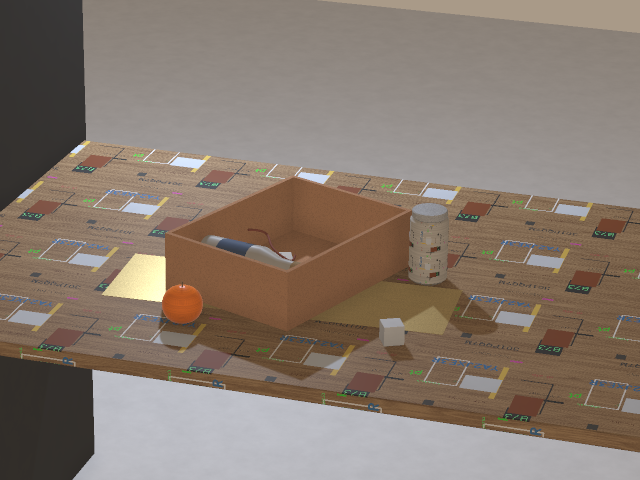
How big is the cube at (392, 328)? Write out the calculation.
True size ≈ 5.0 cm
Edge pixels: (392, 318), (392, 345)
Apparent size = 345 - 318 = 27 px
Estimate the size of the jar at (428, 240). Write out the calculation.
True size ≈ 15.9 cm
Edge pixels: (427, 284), (430, 203)
Apparent size = √((430 - 427)² + (284 - 203)²) = 81 px
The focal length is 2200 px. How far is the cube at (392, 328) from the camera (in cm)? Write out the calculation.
Depth = focal length · true size / apparent size = 2200 · 5.0 / 27 = 407.4 cm
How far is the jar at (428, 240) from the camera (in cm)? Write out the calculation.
Depth = focal length · true size / apparent size = 2200 · 15.9 / 81 = 431.9 cm
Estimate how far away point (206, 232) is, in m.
4.332
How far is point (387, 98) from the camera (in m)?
7.844
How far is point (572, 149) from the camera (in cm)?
739.3
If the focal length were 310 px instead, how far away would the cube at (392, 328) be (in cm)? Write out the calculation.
Depth = focal length · true size / apparent size = 310 · 5.0 / 27 = 57.4 cm
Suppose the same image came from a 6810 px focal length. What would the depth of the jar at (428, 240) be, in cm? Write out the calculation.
Depth = focal length · true size / apparent size = 6810 · 15.9 / 81 = 1336.8 cm
